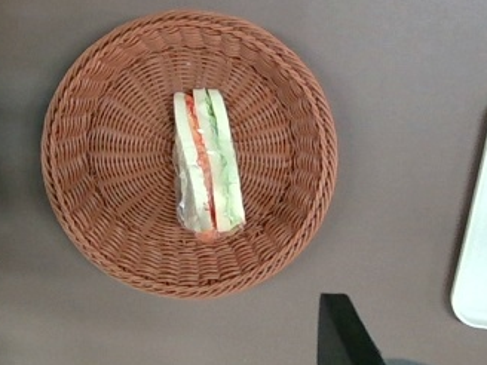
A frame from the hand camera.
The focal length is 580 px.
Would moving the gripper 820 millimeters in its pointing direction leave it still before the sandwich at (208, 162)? no
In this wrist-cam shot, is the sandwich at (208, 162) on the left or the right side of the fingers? right
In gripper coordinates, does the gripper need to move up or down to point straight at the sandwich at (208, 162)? down
